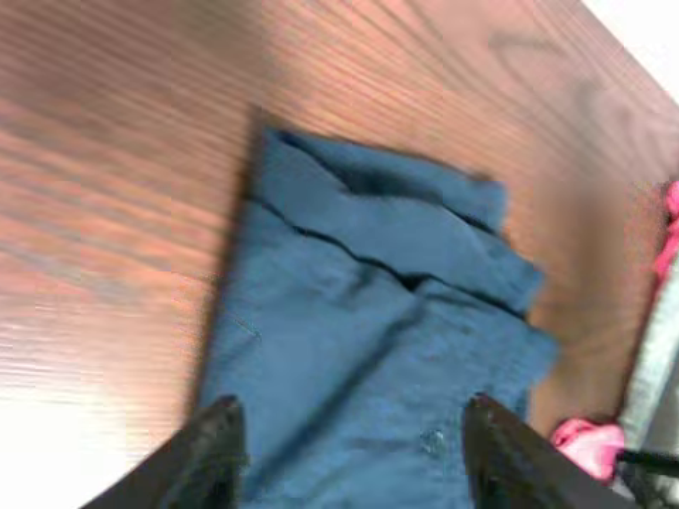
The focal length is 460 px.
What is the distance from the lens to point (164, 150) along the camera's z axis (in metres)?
0.23

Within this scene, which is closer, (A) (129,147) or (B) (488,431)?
(B) (488,431)

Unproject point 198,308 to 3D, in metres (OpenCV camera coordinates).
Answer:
(-0.073, 0.028, 0.241)

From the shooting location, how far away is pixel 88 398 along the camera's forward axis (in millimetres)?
214

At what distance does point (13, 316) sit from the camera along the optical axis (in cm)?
19.7

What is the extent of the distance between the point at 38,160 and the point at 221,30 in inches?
4.34

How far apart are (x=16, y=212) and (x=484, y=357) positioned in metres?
0.31

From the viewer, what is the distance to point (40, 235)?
0.20 meters

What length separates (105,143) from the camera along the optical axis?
214 mm

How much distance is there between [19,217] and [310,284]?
143 millimetres

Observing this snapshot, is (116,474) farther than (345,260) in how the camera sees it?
No

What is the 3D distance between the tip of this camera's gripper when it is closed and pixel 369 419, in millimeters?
211

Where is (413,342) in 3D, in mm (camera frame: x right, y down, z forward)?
(50, 59, 306)

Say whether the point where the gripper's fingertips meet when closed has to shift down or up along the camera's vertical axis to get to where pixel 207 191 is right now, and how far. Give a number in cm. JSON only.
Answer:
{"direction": "up", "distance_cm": 6.7}

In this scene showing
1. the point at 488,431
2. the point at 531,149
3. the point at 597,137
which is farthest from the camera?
the point at 597,137

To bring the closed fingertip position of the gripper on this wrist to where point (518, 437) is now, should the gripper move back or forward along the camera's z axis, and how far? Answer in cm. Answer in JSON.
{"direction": "back", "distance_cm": 2.2}

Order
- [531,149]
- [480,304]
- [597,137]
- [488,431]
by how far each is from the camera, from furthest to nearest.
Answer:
[597,137] → [531,149] → [480,304] → [488,431]

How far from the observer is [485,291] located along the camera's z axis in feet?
1.16

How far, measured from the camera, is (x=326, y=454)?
0.27 meters

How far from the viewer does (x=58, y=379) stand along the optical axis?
207mm

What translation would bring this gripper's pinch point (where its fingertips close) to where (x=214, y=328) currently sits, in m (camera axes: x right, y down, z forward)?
(-0.069, 0.006, 0.151)

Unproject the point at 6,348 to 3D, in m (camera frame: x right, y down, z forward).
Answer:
(-0.140, 0.040, 0.196)

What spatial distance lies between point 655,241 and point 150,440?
1.941 feet

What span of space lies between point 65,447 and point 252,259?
121 mm

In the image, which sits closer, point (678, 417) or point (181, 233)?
point (181, 233)

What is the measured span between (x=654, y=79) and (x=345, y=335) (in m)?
0.52

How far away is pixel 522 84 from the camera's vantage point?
387 millimetres
